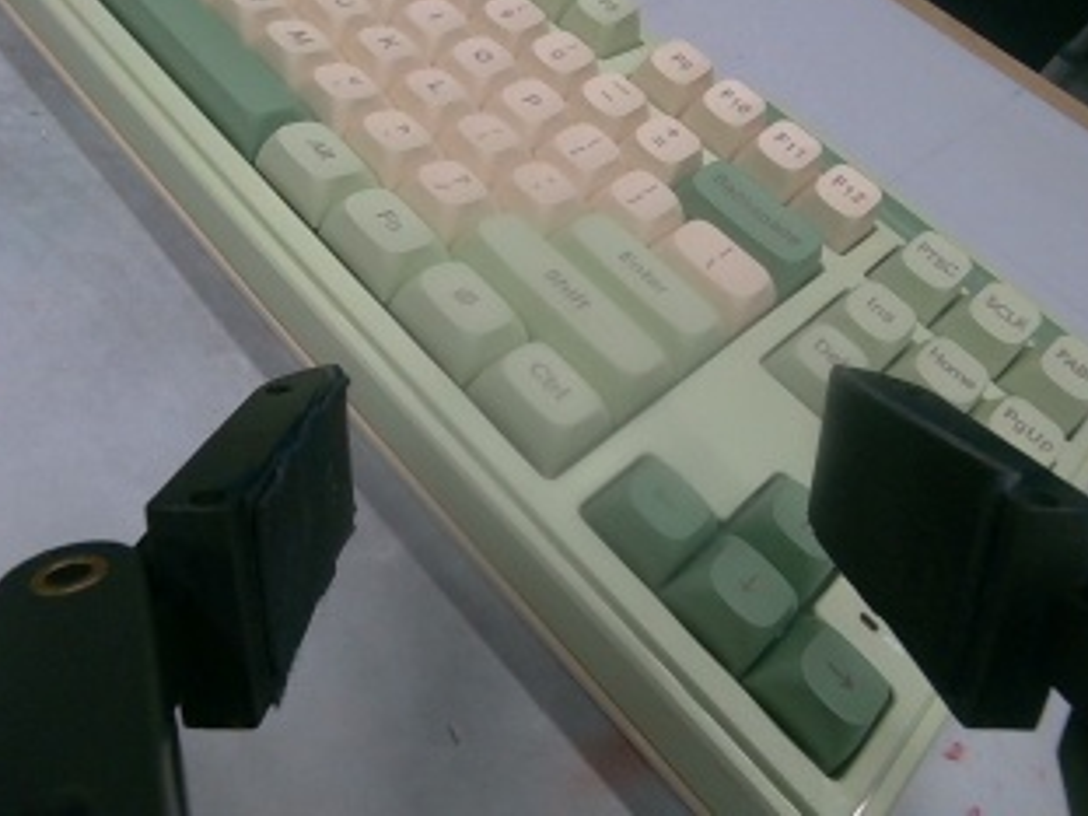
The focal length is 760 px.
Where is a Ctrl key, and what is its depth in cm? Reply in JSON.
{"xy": [533, 393], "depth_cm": 13.6}
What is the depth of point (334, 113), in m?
0.17
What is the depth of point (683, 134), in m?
0.19
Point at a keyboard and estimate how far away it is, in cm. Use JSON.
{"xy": [533, 222], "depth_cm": 16.5}
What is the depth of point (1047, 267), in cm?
27.2
